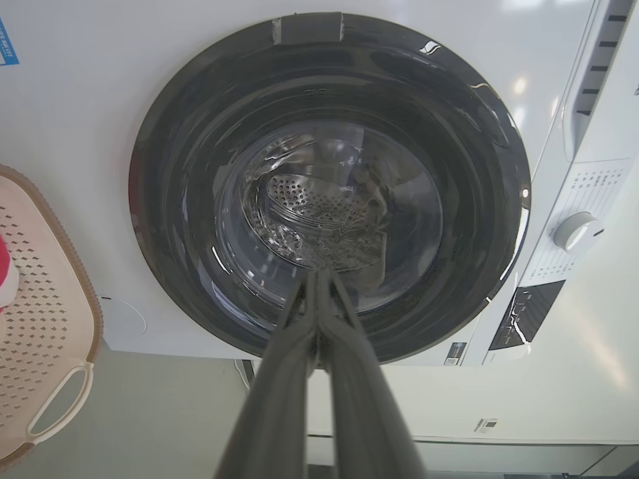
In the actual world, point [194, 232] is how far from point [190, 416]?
Between point [194, 232] and point [190, 416], the distance is 839 millimeters.

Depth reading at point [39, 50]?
As far as I can tell, point [39, 50] is 322 millimeters from the camera.

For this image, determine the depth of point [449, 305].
As far as I can tell, point [449, 305] is 453 millimeters from the camera.

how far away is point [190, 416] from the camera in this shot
In camera coordinates, point [190, 416] has a depth of 1003 millimeters.

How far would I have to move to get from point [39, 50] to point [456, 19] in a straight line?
The real-world distance between point [39, 50] and point [456, 19] is approximately 425 millimeters.

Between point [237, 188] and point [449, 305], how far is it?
Point [237, 188] lies at a distance from point [449, 305] of about 329 millimeters.

